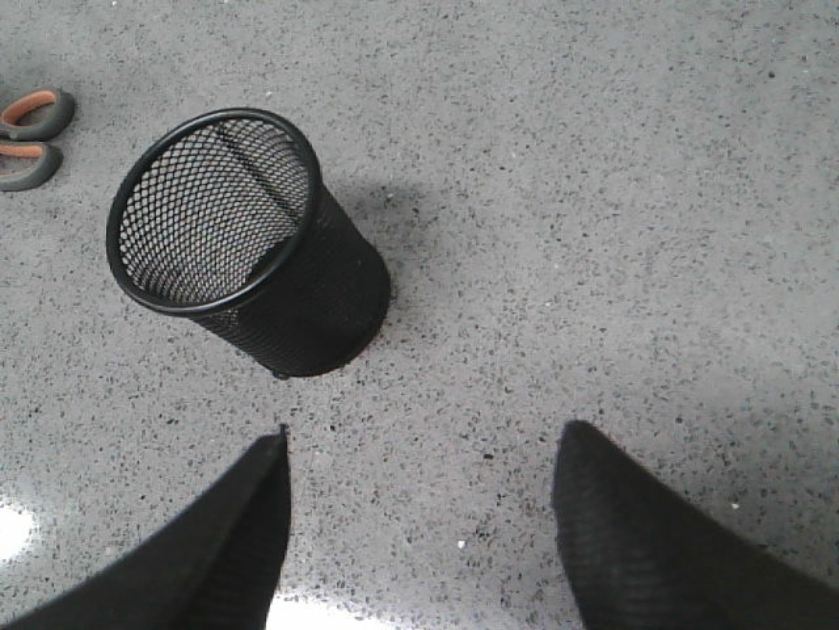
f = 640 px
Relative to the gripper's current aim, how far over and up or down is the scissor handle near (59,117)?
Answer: left by 235 mm and up by 34 mm
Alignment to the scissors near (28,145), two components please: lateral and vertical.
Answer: left by 250 mm and up by 19 mm
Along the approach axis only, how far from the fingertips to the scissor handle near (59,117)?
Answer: 345 mm
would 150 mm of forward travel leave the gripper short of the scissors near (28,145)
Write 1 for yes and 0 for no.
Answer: 1
